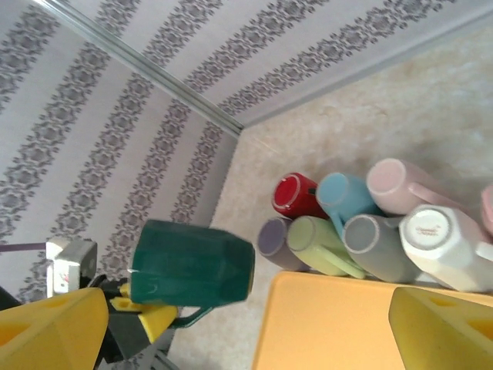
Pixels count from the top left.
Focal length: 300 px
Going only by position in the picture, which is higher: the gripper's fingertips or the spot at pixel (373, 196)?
the spot at pixel (373, 196)
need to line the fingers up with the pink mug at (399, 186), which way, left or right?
right
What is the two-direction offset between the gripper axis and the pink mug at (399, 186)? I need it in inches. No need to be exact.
7 inches to the right and 3 inches down
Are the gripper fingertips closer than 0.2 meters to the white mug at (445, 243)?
no
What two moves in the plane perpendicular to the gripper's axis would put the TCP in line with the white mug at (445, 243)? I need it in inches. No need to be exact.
8 inches to the right and 4 inches down
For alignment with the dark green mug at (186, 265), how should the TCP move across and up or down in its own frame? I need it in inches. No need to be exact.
2 inches to the left and 4 inches down
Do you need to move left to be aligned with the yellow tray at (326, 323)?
no
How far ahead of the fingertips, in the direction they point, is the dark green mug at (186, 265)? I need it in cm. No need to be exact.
14 centimeters
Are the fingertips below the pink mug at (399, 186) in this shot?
yes
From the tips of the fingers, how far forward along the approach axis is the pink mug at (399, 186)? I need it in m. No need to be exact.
0.26 meters
